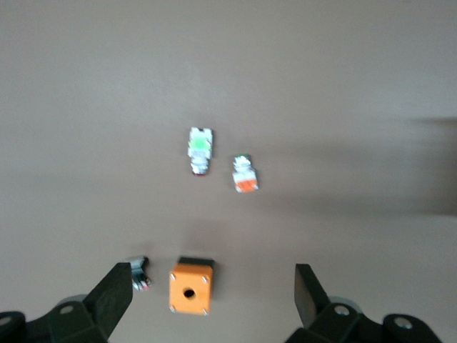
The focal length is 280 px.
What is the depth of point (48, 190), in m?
0.547
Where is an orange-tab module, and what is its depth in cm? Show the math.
Pixel: (191, 275)
Endpoints: (187, 312), (192, 258)
Size in pixels = sqrt((192 - 187)**2 + (312 - 258)**2) = 54 px
Physical size ~ 9.7 cm
Distance = focal length * physical size / size in pixels = 280 * 9.7 / 54 = 50.3 cm
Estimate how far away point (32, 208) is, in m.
0.556
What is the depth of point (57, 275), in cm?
58.1
